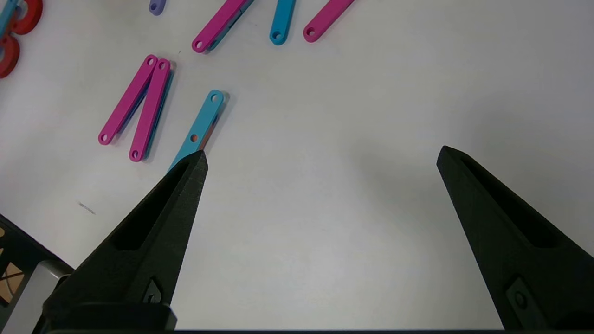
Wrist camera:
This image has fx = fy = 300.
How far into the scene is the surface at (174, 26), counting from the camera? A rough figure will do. Maybe 38 cm.
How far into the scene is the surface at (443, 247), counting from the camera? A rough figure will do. Maybe 26 cm.
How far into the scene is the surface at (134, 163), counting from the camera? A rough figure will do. Maybe 37 cm.
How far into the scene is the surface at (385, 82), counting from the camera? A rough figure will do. Maybe 29 cm.
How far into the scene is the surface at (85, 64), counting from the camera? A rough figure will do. Maybe 42 cm.
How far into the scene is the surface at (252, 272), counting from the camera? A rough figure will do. Maybe 30 cm.
